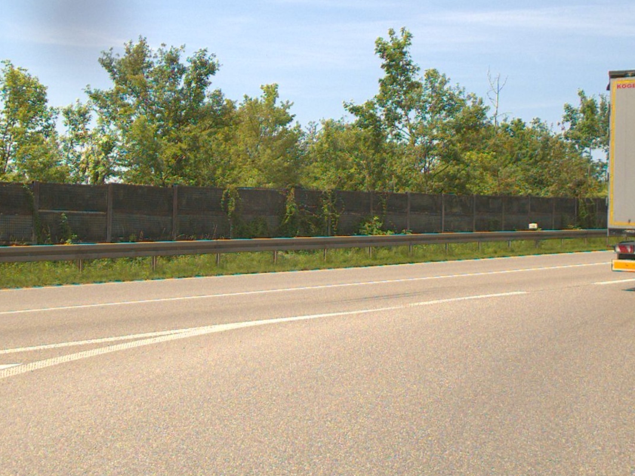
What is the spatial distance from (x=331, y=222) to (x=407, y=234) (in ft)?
7.68

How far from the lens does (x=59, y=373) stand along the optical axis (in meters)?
8.73

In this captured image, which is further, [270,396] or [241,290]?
[241,290]

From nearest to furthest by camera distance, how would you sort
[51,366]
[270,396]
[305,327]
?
[270,396] → [51,366] → [305,327]

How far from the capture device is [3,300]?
16.2 metres

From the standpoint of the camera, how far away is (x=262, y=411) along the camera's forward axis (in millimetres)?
7347

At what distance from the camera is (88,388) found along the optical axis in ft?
26.3

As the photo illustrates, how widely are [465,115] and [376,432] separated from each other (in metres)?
31.3

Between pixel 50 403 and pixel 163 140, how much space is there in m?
22.8

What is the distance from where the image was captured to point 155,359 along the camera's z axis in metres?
9.63

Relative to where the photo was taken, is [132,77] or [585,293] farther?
[132,77]

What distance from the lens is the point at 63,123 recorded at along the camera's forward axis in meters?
25.6

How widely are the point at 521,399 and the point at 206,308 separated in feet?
24.0

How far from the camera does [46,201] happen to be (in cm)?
2114

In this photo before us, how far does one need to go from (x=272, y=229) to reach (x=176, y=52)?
6902 millimetres

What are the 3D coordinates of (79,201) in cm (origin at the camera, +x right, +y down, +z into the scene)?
(-547, -79, 2179)

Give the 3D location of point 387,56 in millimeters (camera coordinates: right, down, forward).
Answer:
(3068, -7665, 42727)

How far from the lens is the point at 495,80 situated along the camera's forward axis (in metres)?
42.2

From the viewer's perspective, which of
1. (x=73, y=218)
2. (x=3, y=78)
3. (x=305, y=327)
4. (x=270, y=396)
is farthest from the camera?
(x=3, y=78)

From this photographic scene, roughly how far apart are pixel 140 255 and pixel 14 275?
118 inches

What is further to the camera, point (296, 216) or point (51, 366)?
point (296, 216)

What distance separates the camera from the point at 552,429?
715cm

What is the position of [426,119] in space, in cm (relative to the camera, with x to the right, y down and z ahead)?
(435, -453, 3880)
